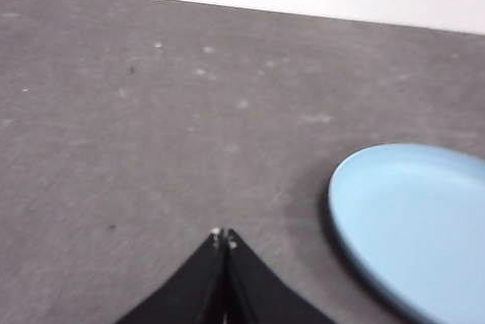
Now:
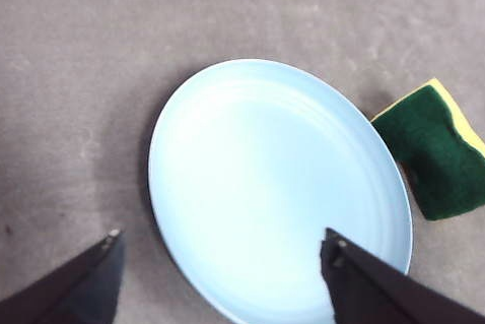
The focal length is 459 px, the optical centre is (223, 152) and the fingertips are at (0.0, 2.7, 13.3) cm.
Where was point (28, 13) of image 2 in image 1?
[238, 126]
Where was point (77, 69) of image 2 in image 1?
[270, 155]
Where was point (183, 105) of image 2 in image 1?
[355, 171]
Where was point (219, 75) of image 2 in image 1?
[387, 154]
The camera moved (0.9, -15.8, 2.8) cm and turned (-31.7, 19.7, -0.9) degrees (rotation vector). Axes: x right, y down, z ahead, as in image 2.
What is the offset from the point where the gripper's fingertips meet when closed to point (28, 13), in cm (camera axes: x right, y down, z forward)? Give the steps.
In image 1: (238, 126)
Lens distortion: small
Without the rotation = (238, 126) rotated by (31.7, -19.7, 0.9) degrees = (58, -184)
Parallax in y = -184 − 13 = -197 px
Pixels from centre = -184 − 152 = -336 px
Depth = (focal length × move down − pixels from centre × move ahead) / parallax = (459 × (-15.8) − (-336) × 2.8) / (-197) = (-7252.2 − (-940.8)) / (-197) = -6311.4 / (-197) = 32.0 cm
Right of the camera = (x − centre x) × depth / focal length = (28 − 223) × 32.0 / 459 = -13.6 cm
Down from the camera = (y − centre y) × depth / focal length = (13 − 152) × 32.0 / 459 = -9.7 cm
Offset = (right, down, depth) − fingertips = (-13.6, -9.7, 32.0) − (0.0, 2.7, 13.3) = (-13.6, -12.4, 18.7) cm
Between the fingers? no
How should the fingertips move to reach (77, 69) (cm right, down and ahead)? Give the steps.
In image 1: (270, 155)
Lens distortion: small
Without the rotation = (270, 155) rotated by (31.7, -19.7, 0.9) degrees = (102, -135)
Parallax in y = -135 − 69 = -204 px
Pixels from centre = -135 − 152 = -287 px
Depth = (focal length × move down − pixels from centre × move ahead) / parallax = (459 × (-15.8) − (-287) × 2.8) / (-204) = (-7252.2 − (-803.6)) / (-204) = -6448.6 / (-204) = 31.6 cm
Right of the camera = (x − centre x) × depth / focal length = (77 − 223) × 31.6 / 459 = -10.1 cm
Down from the camera = (y − centre y) × depth / focal length = (69 − 152) × 31.6 / 459 = -5.7 cm
Offset = (right, down, depth) − fingertips = (-10.1, -5.7, 31.6) − (0.0, 2.7, 13.3) = (-10.1, -8.4, 18.3) cm
Between the fingers? no
